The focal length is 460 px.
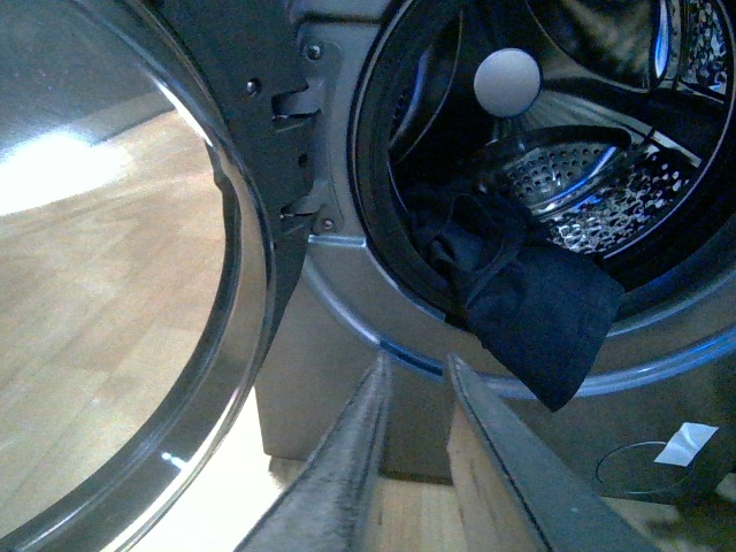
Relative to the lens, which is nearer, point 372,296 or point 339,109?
point 339,109

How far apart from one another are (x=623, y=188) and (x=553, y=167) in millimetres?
133

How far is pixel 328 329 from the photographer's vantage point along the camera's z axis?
0.52 m

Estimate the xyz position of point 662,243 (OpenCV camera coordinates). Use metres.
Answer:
(0.319, -0.042, 0.491)

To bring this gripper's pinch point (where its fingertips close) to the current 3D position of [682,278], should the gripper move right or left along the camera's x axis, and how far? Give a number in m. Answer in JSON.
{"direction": "right", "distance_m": 0.305}

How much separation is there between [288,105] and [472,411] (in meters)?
0.31

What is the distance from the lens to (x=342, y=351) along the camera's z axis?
1.746ft

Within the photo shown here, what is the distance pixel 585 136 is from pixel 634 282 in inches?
13.71

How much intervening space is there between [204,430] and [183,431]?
0.02 m

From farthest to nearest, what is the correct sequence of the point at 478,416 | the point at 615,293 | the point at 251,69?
the point at 615,293
the point at 251,69
the point at 478,416

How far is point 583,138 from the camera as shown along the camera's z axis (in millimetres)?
733

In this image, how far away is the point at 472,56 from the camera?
71.2 centimetres

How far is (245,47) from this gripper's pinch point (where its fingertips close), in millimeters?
248

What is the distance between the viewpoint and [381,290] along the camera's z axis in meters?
0.48

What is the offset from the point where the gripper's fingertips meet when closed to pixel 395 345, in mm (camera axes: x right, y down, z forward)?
(21, 53, 420)

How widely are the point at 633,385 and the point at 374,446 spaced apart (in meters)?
0.53

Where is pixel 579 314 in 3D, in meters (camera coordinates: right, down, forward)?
(0.203, 0.031, 0.439)

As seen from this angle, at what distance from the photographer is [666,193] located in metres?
0.53

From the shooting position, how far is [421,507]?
0.63m

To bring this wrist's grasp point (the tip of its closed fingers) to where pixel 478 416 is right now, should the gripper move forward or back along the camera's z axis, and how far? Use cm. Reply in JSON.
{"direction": "back", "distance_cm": 2.4}

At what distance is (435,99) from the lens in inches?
28.07

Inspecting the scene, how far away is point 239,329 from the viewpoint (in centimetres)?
31.3

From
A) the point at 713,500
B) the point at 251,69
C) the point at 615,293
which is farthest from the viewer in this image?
the point at 713,500

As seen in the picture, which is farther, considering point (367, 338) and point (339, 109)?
point (367, 338)

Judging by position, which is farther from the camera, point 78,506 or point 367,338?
point 367,338

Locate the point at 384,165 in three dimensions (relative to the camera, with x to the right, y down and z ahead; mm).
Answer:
(15, -105, 412)

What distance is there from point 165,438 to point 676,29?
2.382 ft
